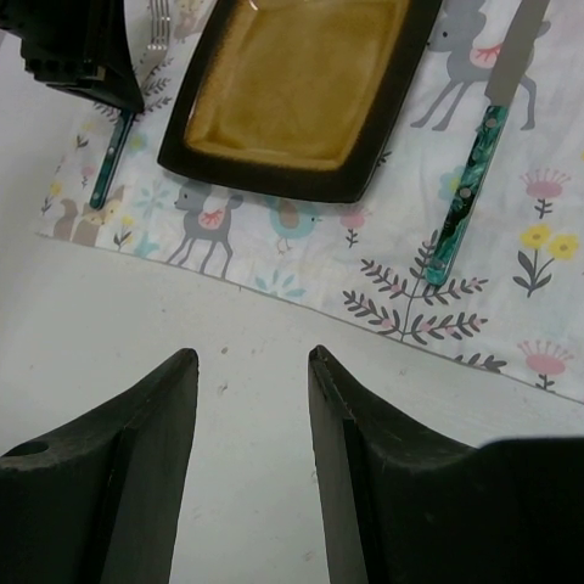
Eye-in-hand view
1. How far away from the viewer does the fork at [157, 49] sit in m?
roughly 0.47 m
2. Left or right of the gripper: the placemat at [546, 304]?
right
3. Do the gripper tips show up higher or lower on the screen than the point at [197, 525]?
higher
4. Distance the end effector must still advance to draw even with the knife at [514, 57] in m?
roughly 0.21 m
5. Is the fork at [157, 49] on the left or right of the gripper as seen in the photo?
left
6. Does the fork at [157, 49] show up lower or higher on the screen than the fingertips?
higher
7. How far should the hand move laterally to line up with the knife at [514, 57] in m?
0.16 m to the right
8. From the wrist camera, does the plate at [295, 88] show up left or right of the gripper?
right
